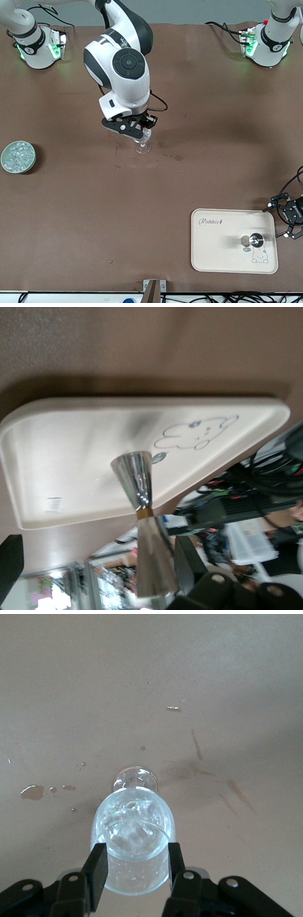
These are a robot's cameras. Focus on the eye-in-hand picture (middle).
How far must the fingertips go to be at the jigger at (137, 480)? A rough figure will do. Distance from the fingertips to the jigger at (137, 480): 3 inches.
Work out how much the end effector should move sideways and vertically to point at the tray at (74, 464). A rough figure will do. To line the gripper up with the tray at (74, 464), it should move 1 inch left and 2 inches up.
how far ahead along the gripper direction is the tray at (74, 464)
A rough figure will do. The forward distance from the fingertips along the tool axis to the tray at (74, 464) is 3 inches.
